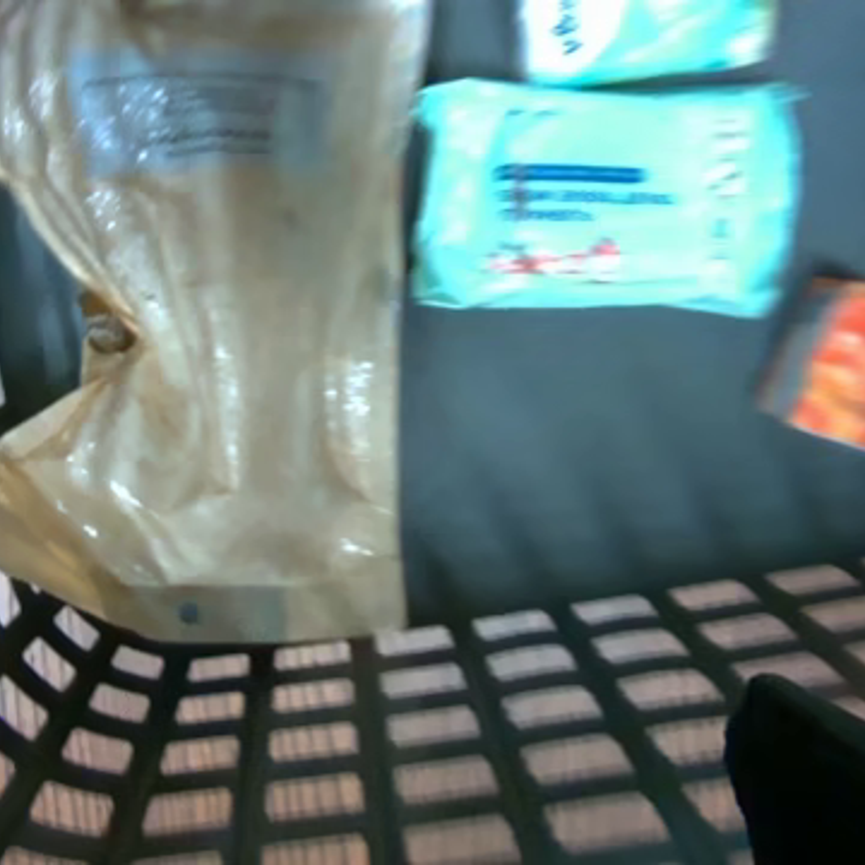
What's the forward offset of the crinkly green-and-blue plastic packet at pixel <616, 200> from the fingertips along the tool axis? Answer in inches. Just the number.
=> 7.4
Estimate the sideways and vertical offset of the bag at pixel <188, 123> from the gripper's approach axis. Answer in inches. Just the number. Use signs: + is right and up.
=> -1.7, 2.2
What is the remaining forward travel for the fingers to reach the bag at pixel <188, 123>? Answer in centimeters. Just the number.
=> 15.7
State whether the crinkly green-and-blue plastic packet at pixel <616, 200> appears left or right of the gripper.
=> right
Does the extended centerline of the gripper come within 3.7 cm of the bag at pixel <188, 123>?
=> No
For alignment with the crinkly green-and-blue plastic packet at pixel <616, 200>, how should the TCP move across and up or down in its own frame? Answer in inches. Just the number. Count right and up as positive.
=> 3.3, 1.2
